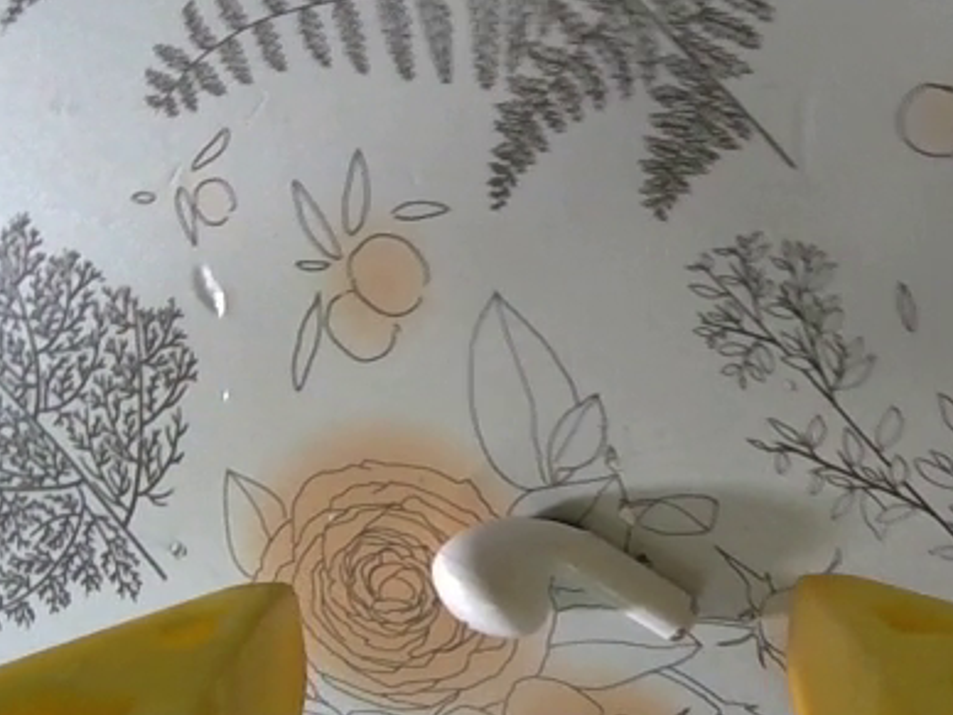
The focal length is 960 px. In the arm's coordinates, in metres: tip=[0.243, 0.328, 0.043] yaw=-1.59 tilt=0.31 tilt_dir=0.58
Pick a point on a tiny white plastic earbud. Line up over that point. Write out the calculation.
Tiny white plastic earbud: at (492, 573)
Going straight down, the gripper lands at: (585, 495)
Error right in the picture ≈ -0.012 m
Error up in the picture ≈ -0.009 m
Picture right, in the arm's axes = (cos(yaw), sin(yaw)) = (cos(-1.59), sin(-1.59)) = (-0.019, -1.000)
Picture up, in the arm's axes = (-sin(yaw), cos(yaw)) = (1.000, -0.019)
Move = error right × picture right + error up × picture up = -0.012 × (-0.019, -1.000) + (-0.009) × (1.000, -0.019) = (-0.009, 0.012) m
New position = tip + move = (0.243, 0.328) + (-0.009, 0.012) = (0.234, 0.340) m
Distance to move = √((-0.009)² + 0.012²) = 0.015 m
Lined up to begin with (within 0.02 m)? 0.015 < 0.02, so yes
